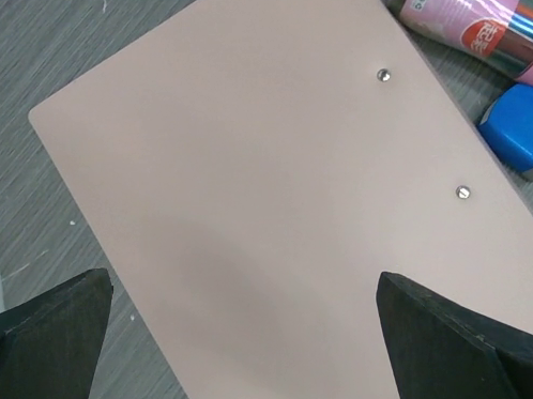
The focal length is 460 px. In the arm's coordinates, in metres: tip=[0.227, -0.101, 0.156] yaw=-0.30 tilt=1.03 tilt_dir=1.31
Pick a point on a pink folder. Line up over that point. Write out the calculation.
Pink folder: at (268, 167)
Spot straight below the gripper: (257, 290)
Gap right in the picture ≈ 0.007 m
Gap up in the picture ≈ 0.079 m
Picture right, in the arm's axes = (cos(yaw), sin(yaw)) = (cos(-0.30), sin(-0.30)) = (0.955, -0.296)
Picture up, in the arm's axes = (-sin(yaw), cos(yaw)) = (0.296, 0.955)
Move = gap right · picture right + gap up · picture up = 0.007 · (0.955, -0.296) + 0.079 · (0.296, 0.955) = (0.030, 0.073) m
Goal = tip + move = (0.227, -0.101) + (0.030, 0.073) = (0.257, -0.028) m
Length of the move = √(0.030² + 0.073²) = 0.079 m
Lined up before the move (within 0.02 m)? 0.079 ≥ 0.02, so no
